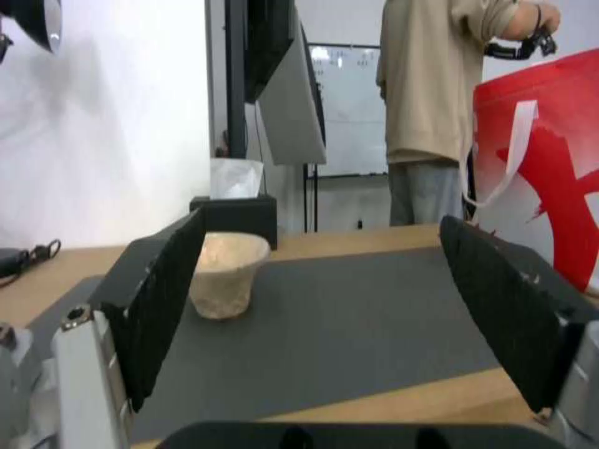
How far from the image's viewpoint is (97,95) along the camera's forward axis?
0.772m

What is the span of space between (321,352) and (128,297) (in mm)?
295

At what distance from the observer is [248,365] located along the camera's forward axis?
32.7cm

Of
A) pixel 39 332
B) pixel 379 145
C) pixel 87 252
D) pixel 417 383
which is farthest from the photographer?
pixel 379 145

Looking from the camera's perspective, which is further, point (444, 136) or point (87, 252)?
point (444, 136)

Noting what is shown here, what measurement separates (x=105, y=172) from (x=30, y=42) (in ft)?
0.915

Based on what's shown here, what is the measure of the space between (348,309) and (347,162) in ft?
8.828

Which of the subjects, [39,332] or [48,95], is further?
[48,95]

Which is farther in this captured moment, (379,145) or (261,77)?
(379,145)

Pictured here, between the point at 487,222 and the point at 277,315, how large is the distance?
0.429 meters

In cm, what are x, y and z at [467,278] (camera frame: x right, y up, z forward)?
(6.1, -1.4, 11.0)

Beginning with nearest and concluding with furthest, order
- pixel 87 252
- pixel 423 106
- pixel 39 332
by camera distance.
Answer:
1. pixel 39 332
2. pixel 87 252
3. pixel 423 106

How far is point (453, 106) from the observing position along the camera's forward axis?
1.117 m

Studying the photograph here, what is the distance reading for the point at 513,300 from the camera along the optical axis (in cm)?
8.9

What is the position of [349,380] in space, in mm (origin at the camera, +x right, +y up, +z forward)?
(50, -117, 307)

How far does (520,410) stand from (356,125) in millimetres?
2876

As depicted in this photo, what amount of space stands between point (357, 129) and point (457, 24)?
1.937 meters

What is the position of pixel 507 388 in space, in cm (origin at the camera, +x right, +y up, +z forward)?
(20.5, -12.1, 29.7)

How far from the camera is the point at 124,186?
0.806 meters

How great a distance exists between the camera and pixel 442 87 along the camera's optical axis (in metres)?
1.131

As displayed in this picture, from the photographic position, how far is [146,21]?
77.5 centimetres

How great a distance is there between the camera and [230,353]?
13.60 inches

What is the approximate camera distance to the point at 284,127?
79.39 inches
